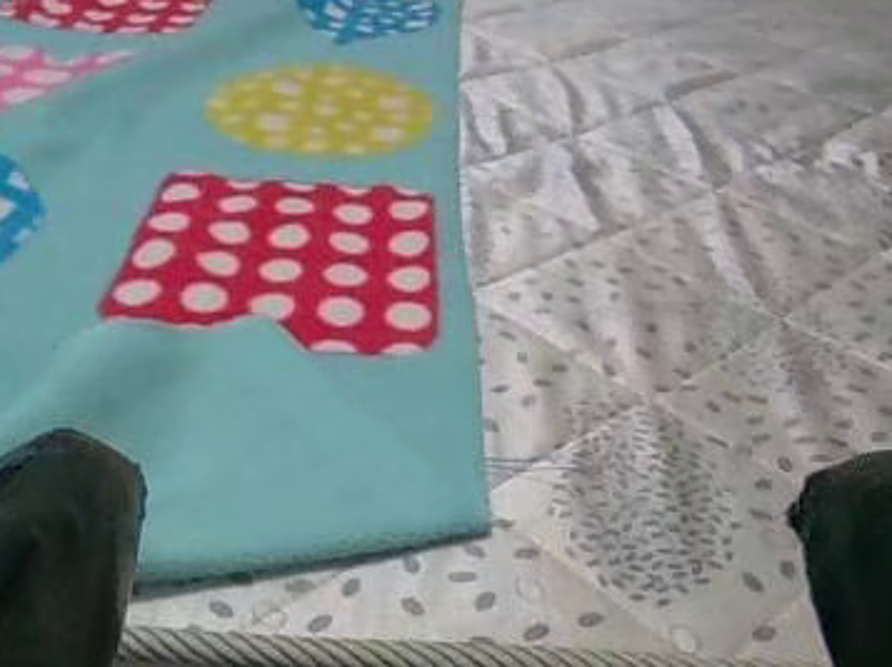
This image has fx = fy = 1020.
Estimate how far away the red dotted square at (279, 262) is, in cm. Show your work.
True span ~ 13.8 cm
Edges: (129, 253), (435, 273)
Span in pixels = sqrt((435 - 129)**2 + (273 - 253)**2) = 307 px
Distance = focal length * true span / span in pixels = 1020 * 13.8 / 307 = 45.9 cm
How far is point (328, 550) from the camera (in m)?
0.320
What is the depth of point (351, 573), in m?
0.320
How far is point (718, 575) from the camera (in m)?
0.335
